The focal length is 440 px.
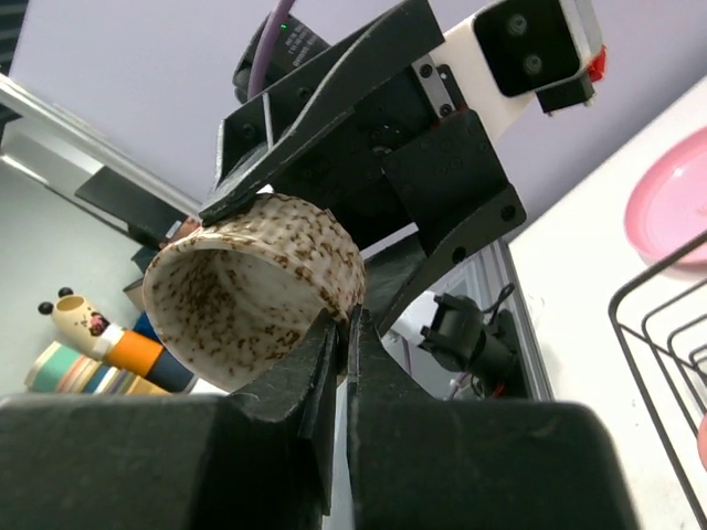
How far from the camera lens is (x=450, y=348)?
1.791 ft

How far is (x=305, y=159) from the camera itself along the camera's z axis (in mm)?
207

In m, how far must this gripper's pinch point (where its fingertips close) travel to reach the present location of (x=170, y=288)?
0.062

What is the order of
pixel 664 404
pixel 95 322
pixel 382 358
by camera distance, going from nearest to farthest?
pixel 382 358 → pixel 664 404 → pixel 95 322

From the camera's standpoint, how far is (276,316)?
181 millimetres

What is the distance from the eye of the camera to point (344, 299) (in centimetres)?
13.7

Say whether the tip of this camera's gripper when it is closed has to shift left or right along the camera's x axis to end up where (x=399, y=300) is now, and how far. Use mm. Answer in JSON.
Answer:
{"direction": "right", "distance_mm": 20}

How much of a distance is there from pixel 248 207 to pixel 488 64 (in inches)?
5.63

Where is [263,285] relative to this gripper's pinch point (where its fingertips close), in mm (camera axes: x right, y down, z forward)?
(-34, -9, 26)

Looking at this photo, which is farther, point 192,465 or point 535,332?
point 535,332

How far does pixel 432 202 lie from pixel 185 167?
2.247 feet

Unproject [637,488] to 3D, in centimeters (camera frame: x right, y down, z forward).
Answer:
(25.3, 20.7, 39.3)

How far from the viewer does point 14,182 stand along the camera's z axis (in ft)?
8.965

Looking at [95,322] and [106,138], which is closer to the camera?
[106,138]

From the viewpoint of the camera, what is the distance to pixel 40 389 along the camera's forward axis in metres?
2.028

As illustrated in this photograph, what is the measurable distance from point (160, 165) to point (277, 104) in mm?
691

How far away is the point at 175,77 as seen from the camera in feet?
2.272

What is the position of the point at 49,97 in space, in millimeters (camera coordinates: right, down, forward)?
(-534, -282, 732)

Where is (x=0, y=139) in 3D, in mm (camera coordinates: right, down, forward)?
(-2204, -750, 2617)

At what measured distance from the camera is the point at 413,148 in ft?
0.674

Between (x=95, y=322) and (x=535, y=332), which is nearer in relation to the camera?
(x=535, y=332)

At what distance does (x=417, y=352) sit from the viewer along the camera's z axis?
0.839 meters

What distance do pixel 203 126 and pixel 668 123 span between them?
0.720 meters

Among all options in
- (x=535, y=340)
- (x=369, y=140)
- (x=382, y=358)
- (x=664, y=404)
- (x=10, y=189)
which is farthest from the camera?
(x=10, y=189)

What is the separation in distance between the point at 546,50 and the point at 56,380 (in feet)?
8.323

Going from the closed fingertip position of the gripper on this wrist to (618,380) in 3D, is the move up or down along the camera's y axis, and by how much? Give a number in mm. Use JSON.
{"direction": "down", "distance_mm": 110}

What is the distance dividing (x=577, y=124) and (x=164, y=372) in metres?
2.397
